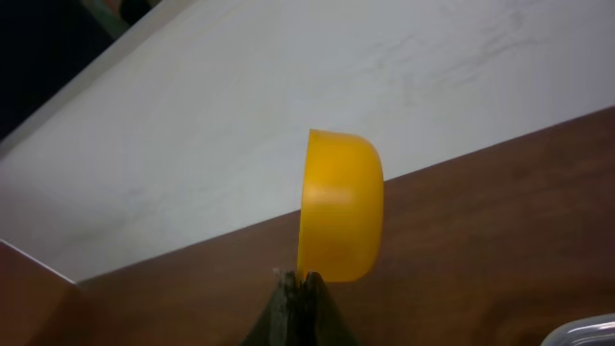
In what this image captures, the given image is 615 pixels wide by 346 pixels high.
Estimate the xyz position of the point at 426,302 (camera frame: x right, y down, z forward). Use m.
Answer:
(0.130, 0.140, 0.334)

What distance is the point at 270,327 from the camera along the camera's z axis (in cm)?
6.1

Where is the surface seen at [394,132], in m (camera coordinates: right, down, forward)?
(0.132, -0.060, 0.461)

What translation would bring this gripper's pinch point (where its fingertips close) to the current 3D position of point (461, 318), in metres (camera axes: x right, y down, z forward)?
(0.154, 0.108, 0.209)

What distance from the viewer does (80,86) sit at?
19.94 inches

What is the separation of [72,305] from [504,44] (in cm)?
108.5

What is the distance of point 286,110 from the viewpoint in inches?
18.37

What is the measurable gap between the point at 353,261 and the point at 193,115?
452mm

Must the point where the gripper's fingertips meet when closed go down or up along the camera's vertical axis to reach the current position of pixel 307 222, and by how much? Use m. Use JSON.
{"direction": "up", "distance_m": 0.018}

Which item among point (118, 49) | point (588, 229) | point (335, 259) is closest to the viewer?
point (335, 259)

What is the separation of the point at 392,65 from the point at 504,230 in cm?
23.8

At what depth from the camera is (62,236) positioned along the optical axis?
78.1 centimetres

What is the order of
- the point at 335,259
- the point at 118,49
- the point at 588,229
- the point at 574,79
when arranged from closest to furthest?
the point at 335,259, the point at 588,229, the point at 574,79, the point at 118,49

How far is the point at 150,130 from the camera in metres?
0.528

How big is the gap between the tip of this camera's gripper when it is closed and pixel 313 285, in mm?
16

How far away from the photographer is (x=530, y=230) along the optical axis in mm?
331

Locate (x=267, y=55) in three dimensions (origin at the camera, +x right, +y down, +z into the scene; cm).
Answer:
(-5.0, -15.8, 41.9)

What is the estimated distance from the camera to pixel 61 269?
885 millimetres

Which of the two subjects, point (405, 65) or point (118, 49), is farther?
point (118, 49)

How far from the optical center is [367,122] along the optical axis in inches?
18.07

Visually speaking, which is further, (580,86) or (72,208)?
(72,208)

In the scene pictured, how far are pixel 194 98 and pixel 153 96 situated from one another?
6.9 centimetres

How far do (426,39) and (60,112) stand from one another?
59.9cm

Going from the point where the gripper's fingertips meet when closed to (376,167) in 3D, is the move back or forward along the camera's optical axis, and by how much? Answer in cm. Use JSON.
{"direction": "forward", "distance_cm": 2.0}

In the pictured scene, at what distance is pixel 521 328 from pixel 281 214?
1.356 feet

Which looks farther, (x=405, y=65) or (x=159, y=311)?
(x=159, y=311)

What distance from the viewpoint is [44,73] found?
55.5cm
